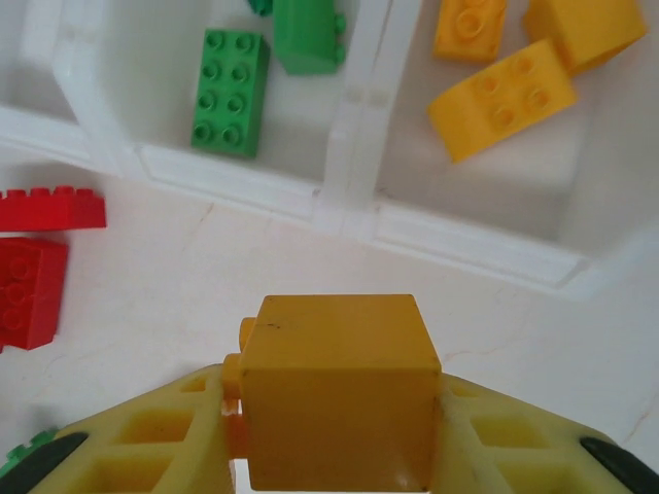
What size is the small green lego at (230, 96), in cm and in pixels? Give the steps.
True span ≈ 6.2 cm
Edges: (223, 151), (239, 31)
Span in pixels = √((239 - 223)² + (151 - 31)²) = 121 px
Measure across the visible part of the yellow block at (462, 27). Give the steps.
True span ≈ 3.2 cm
Edges: (437, 24), (502, 32)
Span in pixels = √((502 - 437)² + (32 - 24)²) = 65 px
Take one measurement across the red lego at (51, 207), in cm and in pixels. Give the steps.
True span ≈ 2.1 cm
Edges: (51, 192), (53, 229)
Span in pixels = √((53 - 51)² + (229 - 192)²) = 37 px
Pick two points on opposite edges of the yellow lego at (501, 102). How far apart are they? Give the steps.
True span ≈ 3.1 cm
Edges: (485, 69), (516, 132)
Span in pixels = √((516 - 485)² + (132 - 69)²) = 70 px
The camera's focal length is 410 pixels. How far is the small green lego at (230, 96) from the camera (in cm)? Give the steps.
Depth = focal length × true span / span in pixels = 410 × 6.2 / 121 = 21.0 cm
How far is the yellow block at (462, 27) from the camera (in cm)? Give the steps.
Depth = focal length × true span / span in pixels = 410 × 3.2 / 65 = 20.2 cm
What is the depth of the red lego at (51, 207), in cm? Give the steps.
Depth = focal length × true span / span in pixels = 410 × 2.1 / 37 = 23.3 cm
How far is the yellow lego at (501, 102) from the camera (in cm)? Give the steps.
Depth = focal length × true span / span in pixels = 410 × 3.1 / 70 = 18.2 cm
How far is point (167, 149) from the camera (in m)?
0.20
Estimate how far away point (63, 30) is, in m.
0.17
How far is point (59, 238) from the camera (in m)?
0.26
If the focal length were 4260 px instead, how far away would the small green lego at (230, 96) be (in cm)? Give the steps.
Depth = focal length × true span / span in pixels = 4260 × 6.2 / 121 = 218.3 cm
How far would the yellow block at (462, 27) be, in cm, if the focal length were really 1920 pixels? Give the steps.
Depth = focal length × true span / span in pixels = 1920 × 3.2 / 65 = 94.5 cm
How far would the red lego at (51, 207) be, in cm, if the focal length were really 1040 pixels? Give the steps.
Depth = focal length × true span / span in pixels = 1040 × 2.1 / 37 = 59.0 cm
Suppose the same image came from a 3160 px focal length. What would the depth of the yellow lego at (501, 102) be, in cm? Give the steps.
Depth = focal length × true span / span in pixels = 3160 × 3.1 / 70 = 139.9 cm
